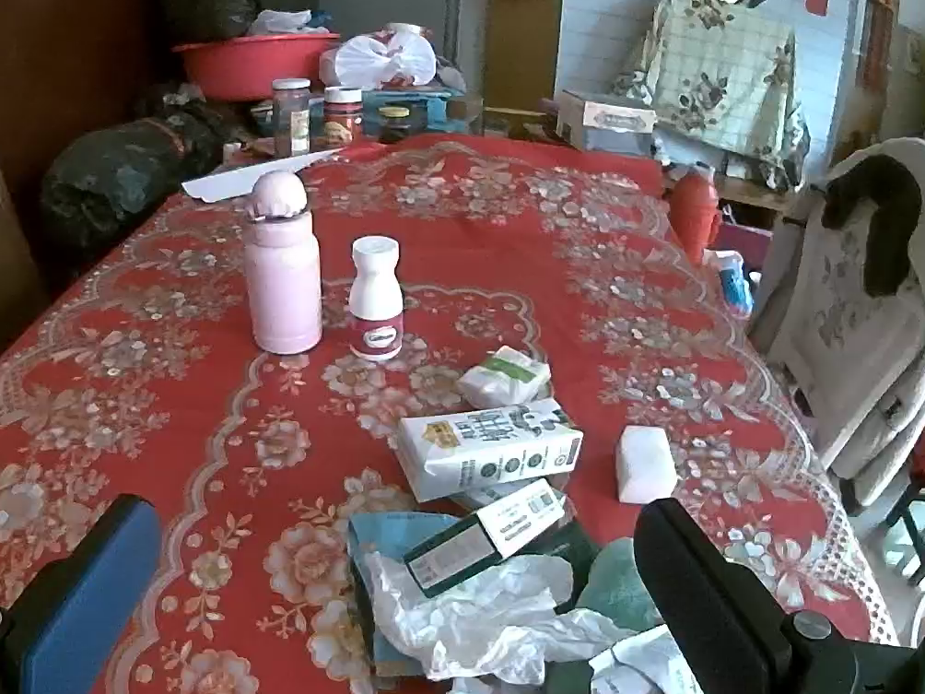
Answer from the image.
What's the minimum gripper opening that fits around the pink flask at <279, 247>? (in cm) The estimated width of the pink flask at <279, 247> is 6.7 cm.
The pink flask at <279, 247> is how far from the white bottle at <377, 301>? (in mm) As the crow flies, the white bottle at <377, 301> to the pink flask at <279, 247> is 97 mm.
